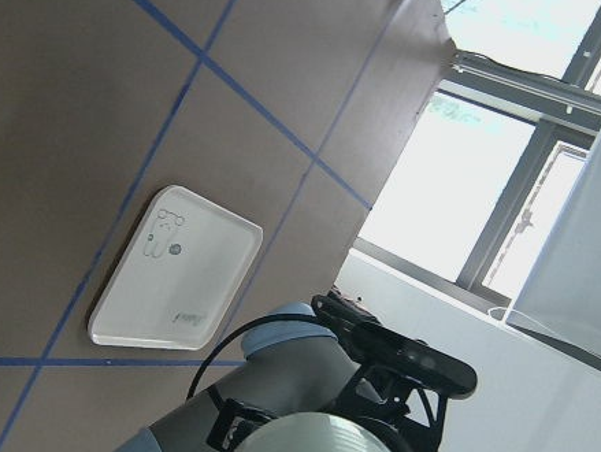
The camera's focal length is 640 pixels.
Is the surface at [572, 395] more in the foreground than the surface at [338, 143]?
No.
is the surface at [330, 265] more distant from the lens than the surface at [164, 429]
Yes.
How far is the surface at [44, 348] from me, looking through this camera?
0.74 meters.
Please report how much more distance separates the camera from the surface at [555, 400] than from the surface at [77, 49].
1.65 meters.
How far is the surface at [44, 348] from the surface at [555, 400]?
1.97 meters.
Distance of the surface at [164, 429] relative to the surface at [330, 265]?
0.91 meters.
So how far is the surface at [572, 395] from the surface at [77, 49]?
2.13 meters.
